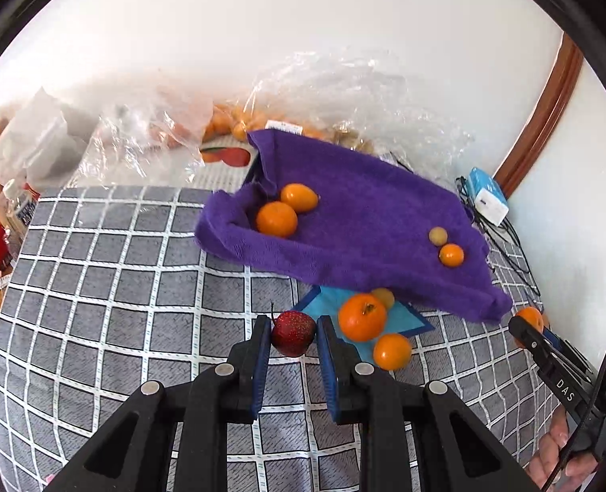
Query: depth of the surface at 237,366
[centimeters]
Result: 7.4 cm
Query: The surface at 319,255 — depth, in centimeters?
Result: 20.7 cm
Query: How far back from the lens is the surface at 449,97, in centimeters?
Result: 38.6 cm
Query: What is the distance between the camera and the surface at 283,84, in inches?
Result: 13.2 in
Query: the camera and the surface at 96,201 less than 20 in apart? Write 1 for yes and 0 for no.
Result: 1
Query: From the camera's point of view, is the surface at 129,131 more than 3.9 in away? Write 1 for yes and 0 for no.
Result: 1
